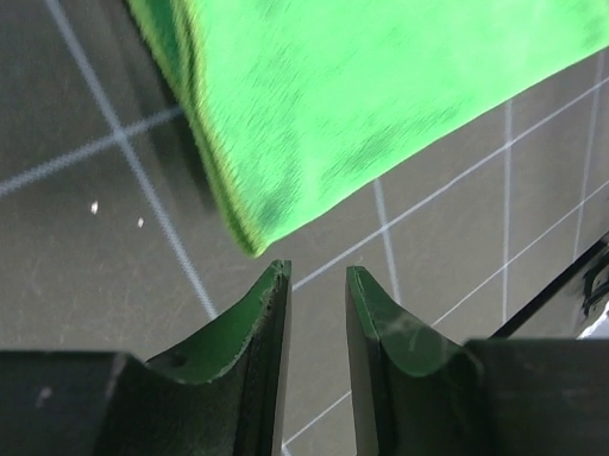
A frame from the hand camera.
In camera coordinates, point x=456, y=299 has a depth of 33.9 centimetres.
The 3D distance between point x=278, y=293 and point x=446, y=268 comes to 22.4 centimetres.
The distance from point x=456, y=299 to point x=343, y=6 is 23.7 centimetres.
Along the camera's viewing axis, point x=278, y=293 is 11.6 centimetres out.
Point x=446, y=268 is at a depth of 31.4 centimetres.
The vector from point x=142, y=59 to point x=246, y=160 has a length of 4.9 centimetres.
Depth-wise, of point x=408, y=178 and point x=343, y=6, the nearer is point x=343, y=6.
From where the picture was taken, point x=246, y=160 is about 17.1 centimetres away.
